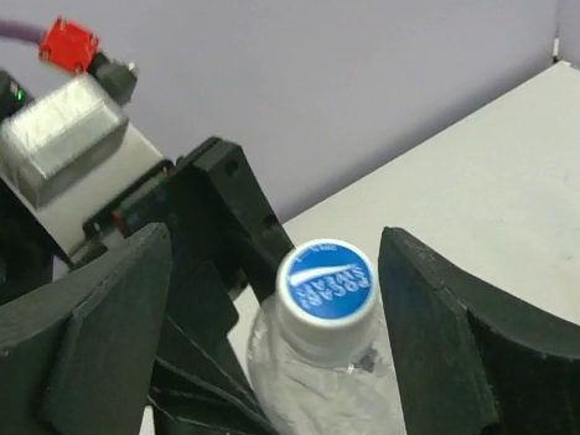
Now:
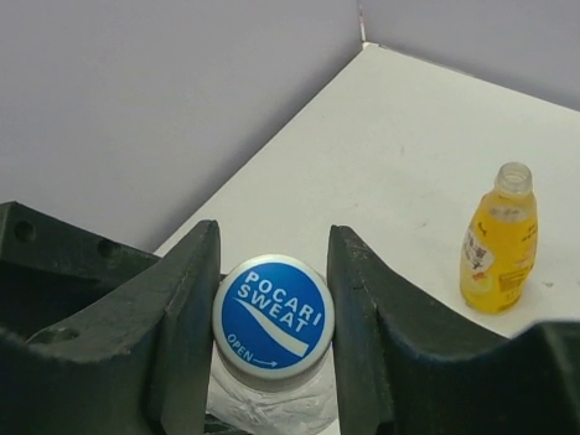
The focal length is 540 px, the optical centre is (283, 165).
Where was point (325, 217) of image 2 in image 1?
[466, 225]
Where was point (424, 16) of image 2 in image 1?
out of view
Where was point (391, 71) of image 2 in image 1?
[577, 93]
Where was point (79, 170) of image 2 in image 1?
[249, 127]
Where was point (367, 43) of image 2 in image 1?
[558, 60]
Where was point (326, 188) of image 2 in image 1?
[474, 197]
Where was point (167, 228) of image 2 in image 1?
[314, 198]
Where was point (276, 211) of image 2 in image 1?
[419, 207]
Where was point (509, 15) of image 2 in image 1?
out of view
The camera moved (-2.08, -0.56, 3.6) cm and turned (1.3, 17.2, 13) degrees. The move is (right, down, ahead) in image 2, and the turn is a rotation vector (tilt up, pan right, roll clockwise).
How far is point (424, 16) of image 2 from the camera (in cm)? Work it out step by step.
Same point in image 1: out of view, so can't triangulate
Depth ~ 86.0 cm
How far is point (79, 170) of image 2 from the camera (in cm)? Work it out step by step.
Same point in image 1: (249, 127)
Lens distortion: small
Without the rotation = (249, 127) rotated by (-1.3, -17.2, -13) degrees = (72, 166)
Disparity in x = 72 - 79 = -7 px, too small to triangulate
Depth ~ 63.2 cm
